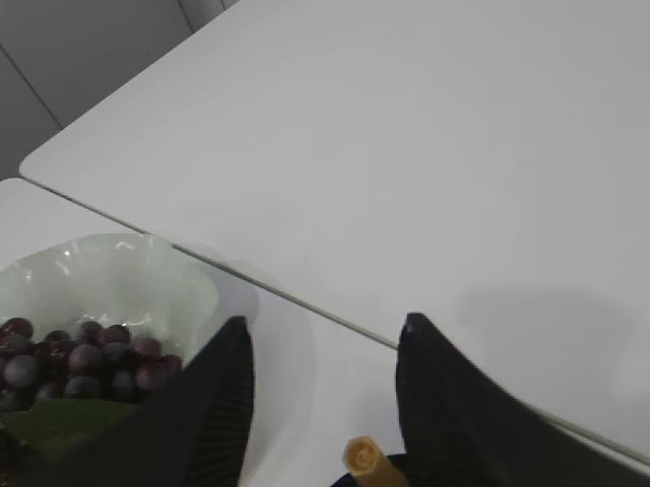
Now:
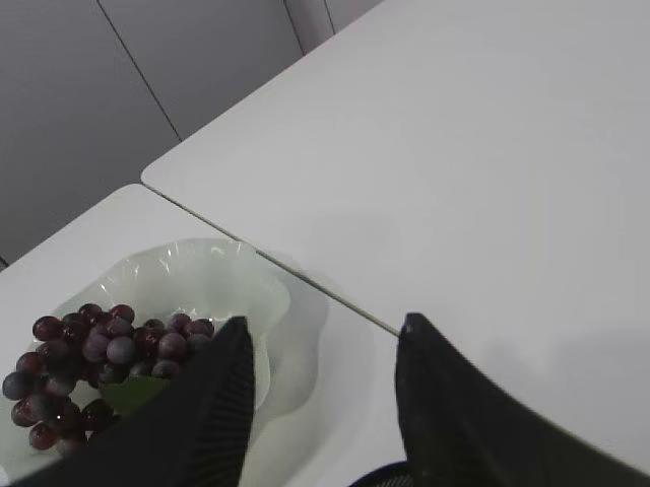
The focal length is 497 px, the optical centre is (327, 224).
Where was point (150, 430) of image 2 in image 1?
on the gripper
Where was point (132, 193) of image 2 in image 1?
[10, 188]
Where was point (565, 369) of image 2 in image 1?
[501, 335]
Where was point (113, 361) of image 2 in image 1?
[14, 385]
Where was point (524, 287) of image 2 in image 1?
[453, 259]
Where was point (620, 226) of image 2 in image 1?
[533, 194]
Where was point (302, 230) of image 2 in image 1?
[219, 218]
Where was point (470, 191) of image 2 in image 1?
[390, 167]
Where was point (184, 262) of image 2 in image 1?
[87, 262]
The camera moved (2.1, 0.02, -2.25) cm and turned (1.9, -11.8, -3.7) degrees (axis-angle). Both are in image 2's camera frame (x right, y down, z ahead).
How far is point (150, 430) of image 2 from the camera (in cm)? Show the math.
Match in image 1: it moves with the camera, so can't triangulate
Depth ≈ 7.3 cm
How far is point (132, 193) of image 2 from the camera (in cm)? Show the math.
Match in image 1: (10, 188)
Lens distortion: small
Without the rotation = (10, 188) rotated by (-1.9, 11.8, 3.7) degrees = (141, 192)
Shift in x = 141 - 132 = 9 px, too small to triangulate
Depth ≈ 65.9 cm
